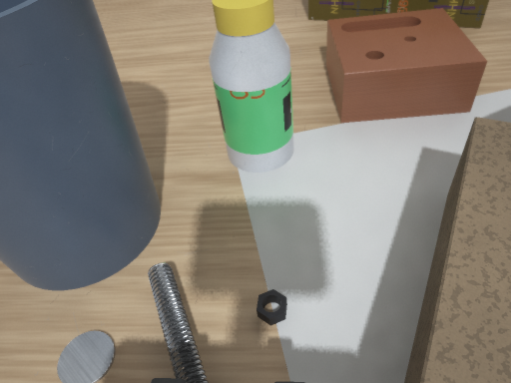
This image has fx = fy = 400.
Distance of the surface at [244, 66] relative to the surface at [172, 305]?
4.7 inches
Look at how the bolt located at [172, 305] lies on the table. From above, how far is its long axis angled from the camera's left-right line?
67°
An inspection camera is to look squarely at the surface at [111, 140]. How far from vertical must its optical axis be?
87°
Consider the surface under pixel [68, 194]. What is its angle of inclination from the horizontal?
87°
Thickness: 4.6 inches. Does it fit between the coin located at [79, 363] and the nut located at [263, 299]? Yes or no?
no
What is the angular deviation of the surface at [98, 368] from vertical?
89°
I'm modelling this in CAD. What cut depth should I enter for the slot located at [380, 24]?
0.3 inches
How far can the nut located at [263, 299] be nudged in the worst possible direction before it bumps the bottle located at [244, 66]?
3.4 inches
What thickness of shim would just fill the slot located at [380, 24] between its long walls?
0.7 inches
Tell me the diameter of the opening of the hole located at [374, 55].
0.5 inches
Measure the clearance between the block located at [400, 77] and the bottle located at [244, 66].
1.5 inches
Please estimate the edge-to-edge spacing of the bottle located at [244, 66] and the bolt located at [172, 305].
3.2 inches
